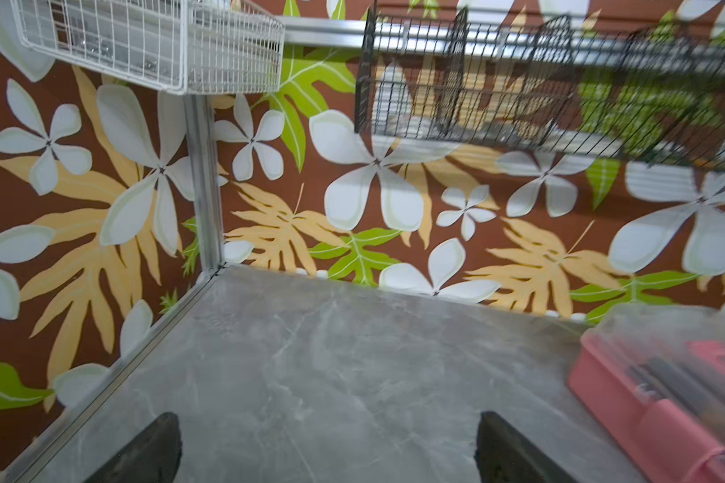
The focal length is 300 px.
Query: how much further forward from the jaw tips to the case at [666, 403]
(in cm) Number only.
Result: 14.3
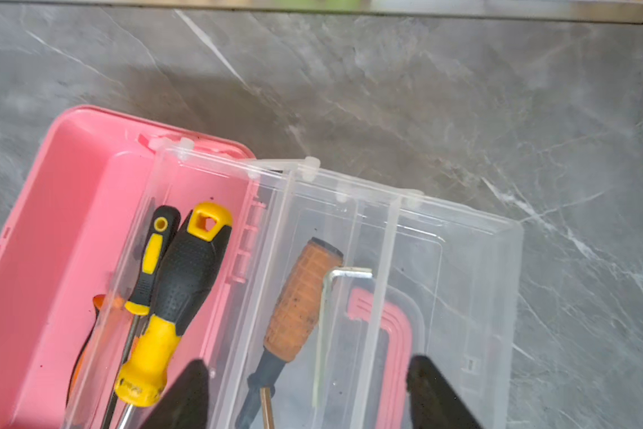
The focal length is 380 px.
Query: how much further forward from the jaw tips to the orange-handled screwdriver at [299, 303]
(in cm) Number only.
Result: 9.7
